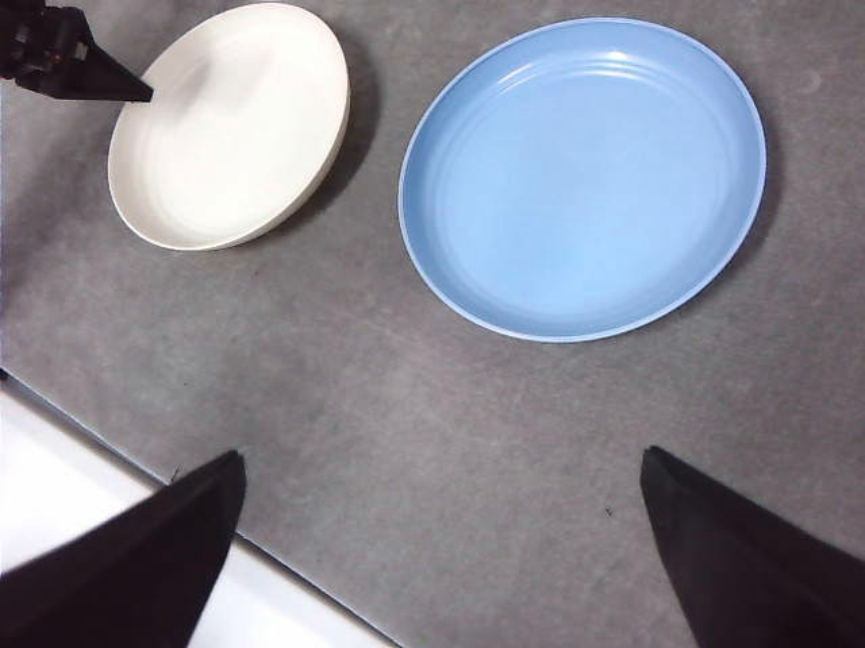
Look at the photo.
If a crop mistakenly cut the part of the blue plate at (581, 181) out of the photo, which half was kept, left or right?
Left.
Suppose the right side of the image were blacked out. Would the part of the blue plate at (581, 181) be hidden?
Yes.
